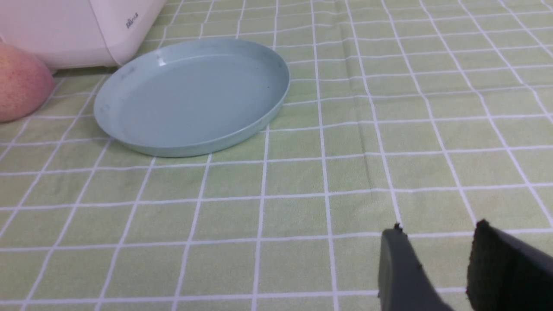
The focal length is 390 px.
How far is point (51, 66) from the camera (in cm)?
42.3
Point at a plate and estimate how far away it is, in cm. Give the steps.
Location: (195, 95)
Edges: (94, 115), (289, 81)
Apparent span = √((289 − 94)² + (115 − 81)²) = 198 px
Physical span ≈ 18.3 cm
Distance = focal length × physical span / apparent span = 390 × 18.3 / 198 = 36.0 cm
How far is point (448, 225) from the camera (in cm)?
26.0
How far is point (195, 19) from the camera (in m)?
0.541
